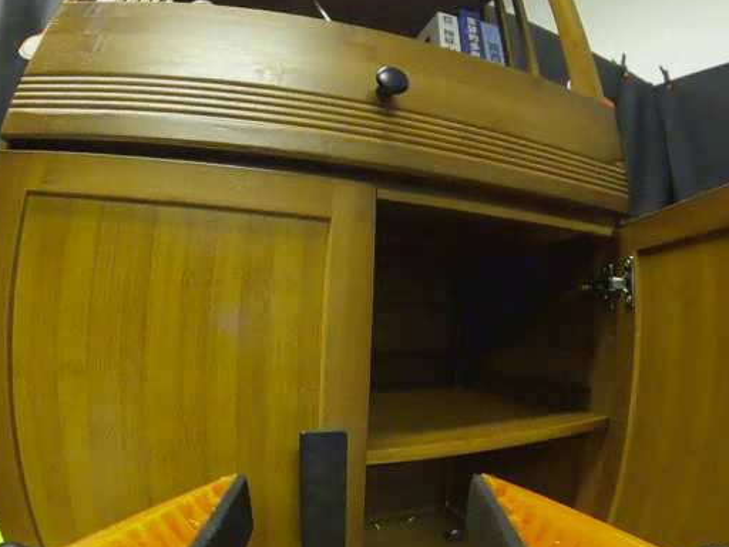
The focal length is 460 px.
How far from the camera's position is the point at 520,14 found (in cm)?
57.4

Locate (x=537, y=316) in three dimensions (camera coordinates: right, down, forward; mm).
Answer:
(199, 57, 495)

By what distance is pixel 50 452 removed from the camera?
0.216m

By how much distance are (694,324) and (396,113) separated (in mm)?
309

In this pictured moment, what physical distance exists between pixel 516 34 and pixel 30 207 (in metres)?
0.740

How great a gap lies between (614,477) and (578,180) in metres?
0.322

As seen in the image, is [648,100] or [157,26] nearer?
[157,26]

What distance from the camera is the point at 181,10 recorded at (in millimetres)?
279

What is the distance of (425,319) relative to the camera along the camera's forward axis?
2.168ft

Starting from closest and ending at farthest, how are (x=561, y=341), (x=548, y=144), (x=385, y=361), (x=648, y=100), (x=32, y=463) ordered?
(x=32, y=463)
(x=548, y=144)
(x=561, y=341)
(x=385, y=361)
(x=648, y=100)

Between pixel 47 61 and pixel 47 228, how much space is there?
146 mm

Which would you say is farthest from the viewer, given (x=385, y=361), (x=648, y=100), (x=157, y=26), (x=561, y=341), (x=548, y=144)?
(x=648, y=100)

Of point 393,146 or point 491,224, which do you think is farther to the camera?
point 491,224

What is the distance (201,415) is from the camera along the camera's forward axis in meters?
0.257

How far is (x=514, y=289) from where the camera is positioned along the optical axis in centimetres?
54.1

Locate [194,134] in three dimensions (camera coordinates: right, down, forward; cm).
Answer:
(-11.0, -10.2, 26.7)

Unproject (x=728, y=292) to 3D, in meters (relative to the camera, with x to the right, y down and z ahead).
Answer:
(0.289, 0.017, 0.277)

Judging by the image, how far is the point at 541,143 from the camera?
36.0 centimetres

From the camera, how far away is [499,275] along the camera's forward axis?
0.576 meters

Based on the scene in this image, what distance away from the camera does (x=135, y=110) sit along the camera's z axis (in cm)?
25.6

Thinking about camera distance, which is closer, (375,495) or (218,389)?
(218,389)

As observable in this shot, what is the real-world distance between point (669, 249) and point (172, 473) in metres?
0.435

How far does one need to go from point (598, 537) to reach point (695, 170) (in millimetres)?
1231
